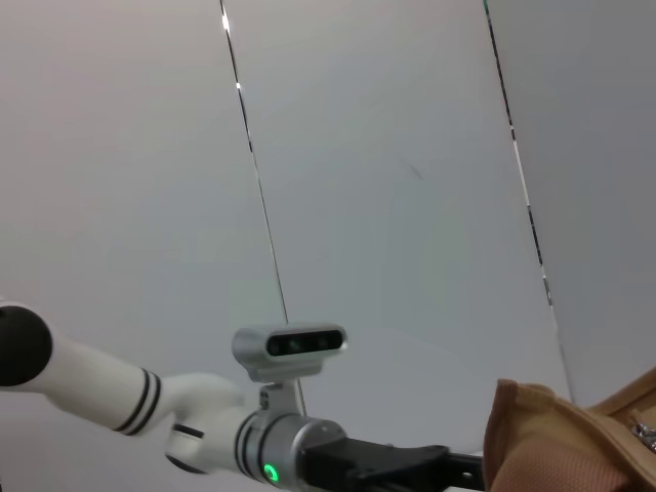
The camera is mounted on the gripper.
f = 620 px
Measured from the camera, the spot at pixel 162,262 is 87 cm away.
Straight-line distance, the spot at pixel 56,98 to the spot at pixel 162,262: 26 cm.
The spot at pixel 448,108 is at a depth of 97 cm.
The straight-line distance between the spot at pixel 256,260 and the spot at pixel 540,148 is 45 cm.
The spot at pixel 256,260 is at a depth of 89 cm.
Measured in 3D, the distance from the spot at pixel 366,263 to the spot at pixel 448,108 is 28 cm.
The spot at pixel 620,212 lies at roughly 79 cm from the camera.
From where the picture was taken, the spot at pixel 366,263 is about 93 cm away.
